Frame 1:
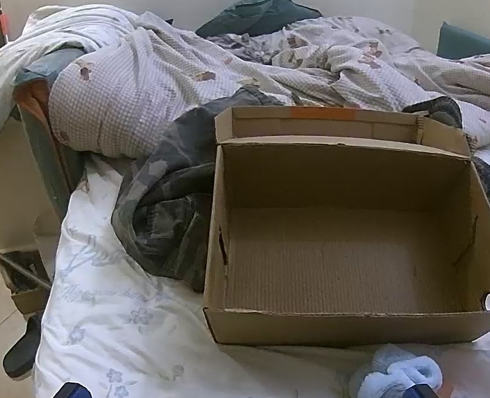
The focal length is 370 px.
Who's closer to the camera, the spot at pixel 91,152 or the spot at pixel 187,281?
the spot at pixel 187,281
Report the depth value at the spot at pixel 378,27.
approximately 1441 millimetres
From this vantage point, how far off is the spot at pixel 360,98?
approximately 624 millimetres
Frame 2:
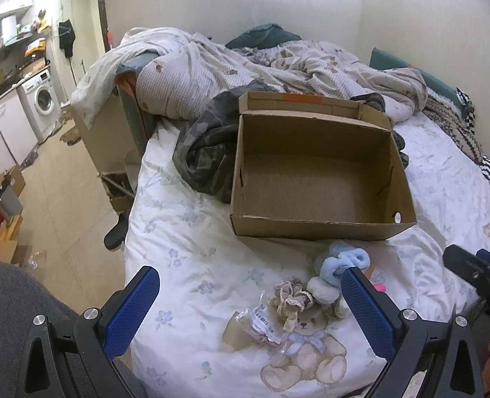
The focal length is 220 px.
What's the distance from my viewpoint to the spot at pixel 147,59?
approximately 507 millimetres
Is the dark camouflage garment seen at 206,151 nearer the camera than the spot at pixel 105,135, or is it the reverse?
the dark camouflage garment seen at 206,151
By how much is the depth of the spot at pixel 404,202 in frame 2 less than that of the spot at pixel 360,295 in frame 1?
81 millimetres
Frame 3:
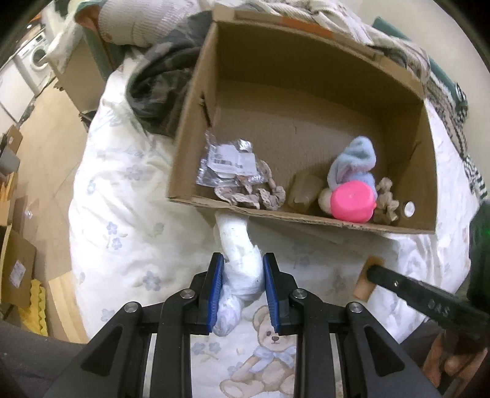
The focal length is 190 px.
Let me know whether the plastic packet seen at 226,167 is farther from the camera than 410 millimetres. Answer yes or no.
no
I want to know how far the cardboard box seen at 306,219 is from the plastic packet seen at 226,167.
approximately 107 millimetres
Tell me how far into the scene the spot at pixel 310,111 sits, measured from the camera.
approximately 227 millimetres
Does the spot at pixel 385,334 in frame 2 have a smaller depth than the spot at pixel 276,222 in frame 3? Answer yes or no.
yes
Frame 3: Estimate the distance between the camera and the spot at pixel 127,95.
approximately 176 millimetres
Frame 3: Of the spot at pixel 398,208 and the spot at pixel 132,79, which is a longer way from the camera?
the spot at pixel 398,208
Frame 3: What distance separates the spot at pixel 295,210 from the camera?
approximately 214 millimetres
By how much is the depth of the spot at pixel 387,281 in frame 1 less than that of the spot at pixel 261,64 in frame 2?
655 millimetres
